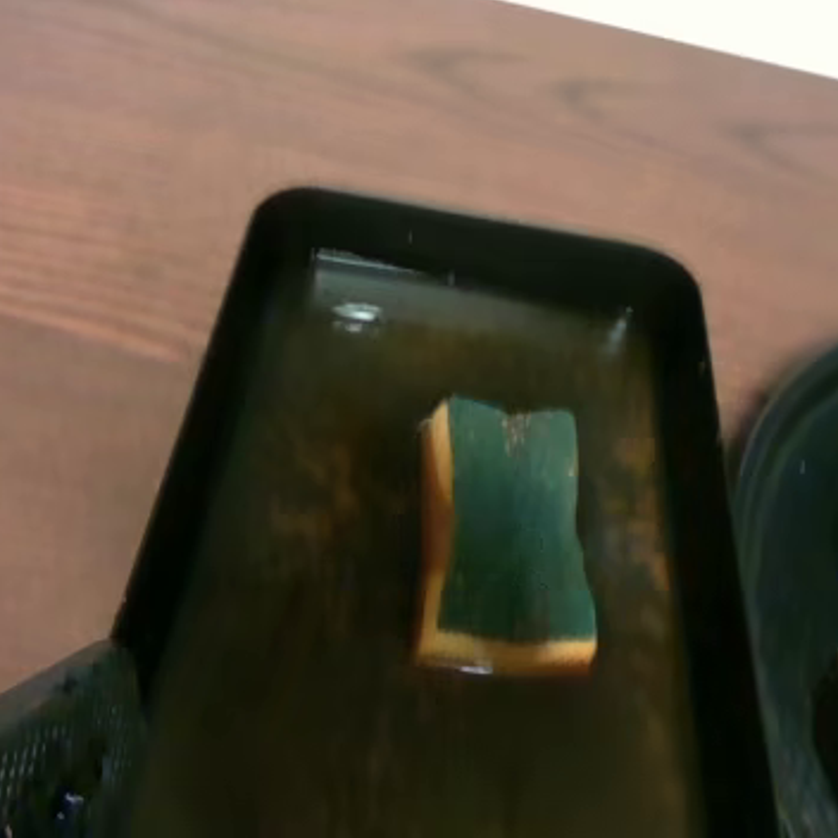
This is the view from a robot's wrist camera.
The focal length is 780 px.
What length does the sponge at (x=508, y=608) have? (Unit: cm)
9 cm
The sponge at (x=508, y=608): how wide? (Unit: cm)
5 cm
